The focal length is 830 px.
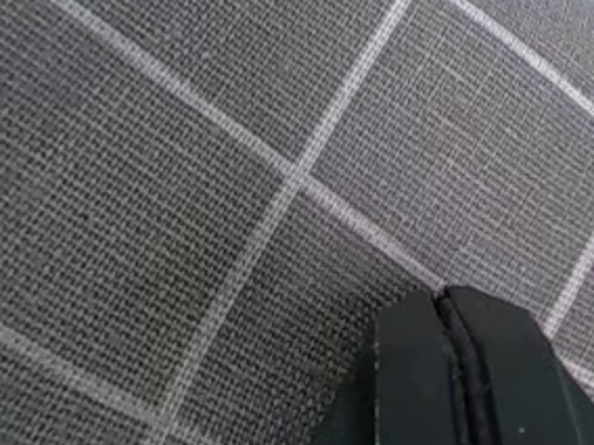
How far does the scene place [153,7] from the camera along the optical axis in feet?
0.320

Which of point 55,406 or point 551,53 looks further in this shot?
point 551,53

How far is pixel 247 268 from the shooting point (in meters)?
0.090

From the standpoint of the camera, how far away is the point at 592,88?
117 millimetres

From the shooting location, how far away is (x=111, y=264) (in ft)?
0.277

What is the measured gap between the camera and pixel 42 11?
9.2cm

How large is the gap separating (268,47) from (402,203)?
0.081 feet

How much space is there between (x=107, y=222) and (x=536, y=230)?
5.5 centimetres

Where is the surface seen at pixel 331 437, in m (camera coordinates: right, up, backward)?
(0.003, -0.019, -0.071)

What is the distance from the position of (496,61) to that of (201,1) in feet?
0.133

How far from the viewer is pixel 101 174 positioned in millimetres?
88

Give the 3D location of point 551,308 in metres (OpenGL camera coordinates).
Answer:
(0.033, -0.011, -0.104)

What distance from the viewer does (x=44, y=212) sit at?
84 millimetres

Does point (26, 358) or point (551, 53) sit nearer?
point (26, 358)

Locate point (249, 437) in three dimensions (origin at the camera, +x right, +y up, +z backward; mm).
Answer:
(-5, -22, -83)

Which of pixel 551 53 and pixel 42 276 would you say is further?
pixel 551 53

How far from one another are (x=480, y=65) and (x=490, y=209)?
0.020 meters

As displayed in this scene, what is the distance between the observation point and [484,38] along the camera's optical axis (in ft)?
0.371

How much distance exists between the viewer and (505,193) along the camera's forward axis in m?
0.107
